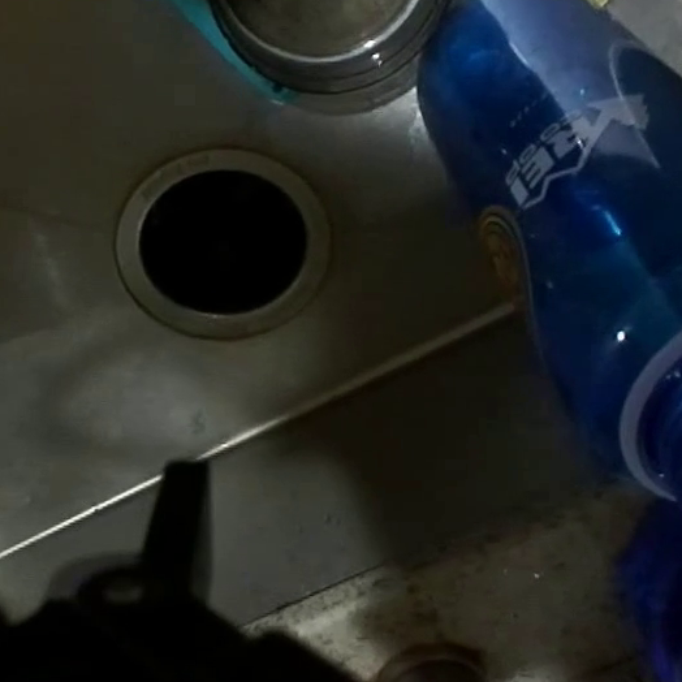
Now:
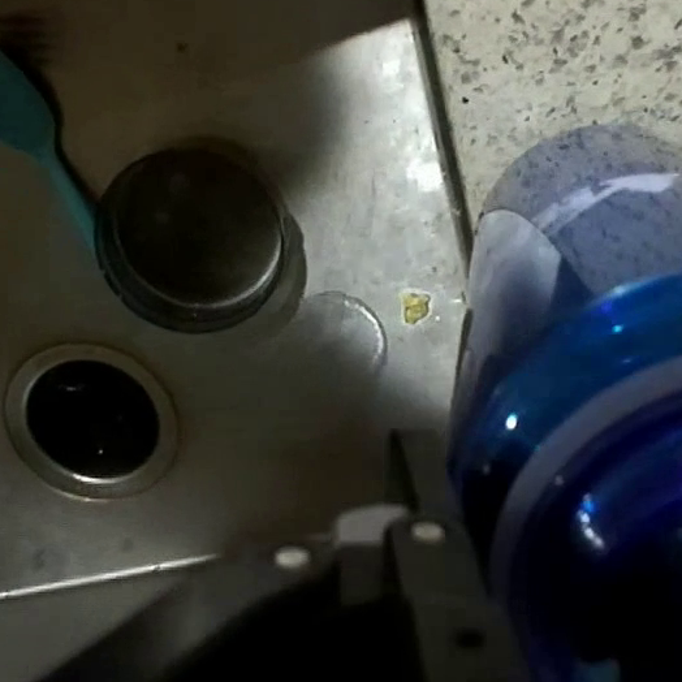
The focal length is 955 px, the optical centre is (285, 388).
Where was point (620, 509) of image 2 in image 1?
moved
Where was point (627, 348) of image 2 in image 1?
moved
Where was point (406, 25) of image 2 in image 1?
out of view
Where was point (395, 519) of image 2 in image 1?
on the gripper
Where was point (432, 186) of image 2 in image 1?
out of view
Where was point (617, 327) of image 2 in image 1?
moved
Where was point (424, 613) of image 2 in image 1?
on the gripper
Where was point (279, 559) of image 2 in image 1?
on the gripper
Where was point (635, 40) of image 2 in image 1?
out of view
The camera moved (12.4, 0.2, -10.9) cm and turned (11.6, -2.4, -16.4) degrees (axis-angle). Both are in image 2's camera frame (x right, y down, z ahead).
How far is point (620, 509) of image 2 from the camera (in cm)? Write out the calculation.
Same point in image 1: it moved, so can't triangulate
Estimated depth ≈ 12.6 cm
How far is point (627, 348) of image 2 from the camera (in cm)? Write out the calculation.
Same point in image 1: it moved, so can't triangulate
Estimated depth ≈ 13.3 cm
